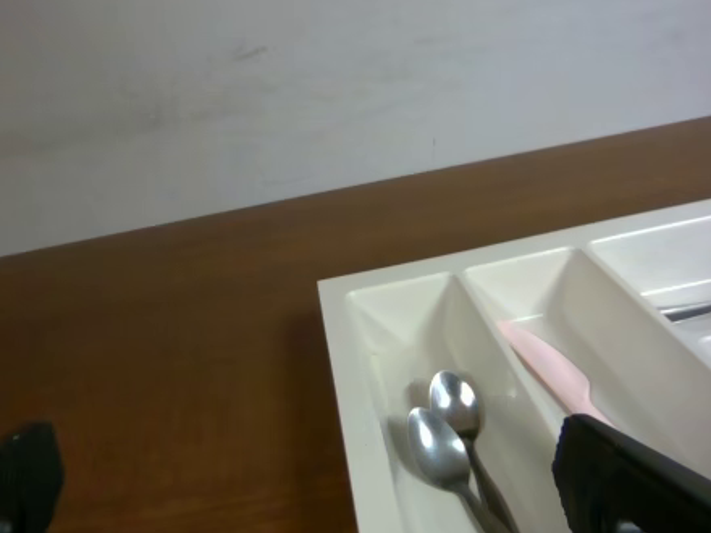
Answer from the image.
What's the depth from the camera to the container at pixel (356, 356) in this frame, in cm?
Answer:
Looks like 29.7 cm.
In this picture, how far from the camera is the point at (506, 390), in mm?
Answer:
The point at (506, 390) sits about 284 mm away.
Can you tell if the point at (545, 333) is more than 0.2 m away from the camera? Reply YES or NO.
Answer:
YES.
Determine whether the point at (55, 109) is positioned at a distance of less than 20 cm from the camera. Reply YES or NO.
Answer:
NO.
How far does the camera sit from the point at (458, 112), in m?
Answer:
It's about 0.590 m away.
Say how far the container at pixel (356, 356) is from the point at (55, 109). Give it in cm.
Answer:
Best guess: 45.6 cm.
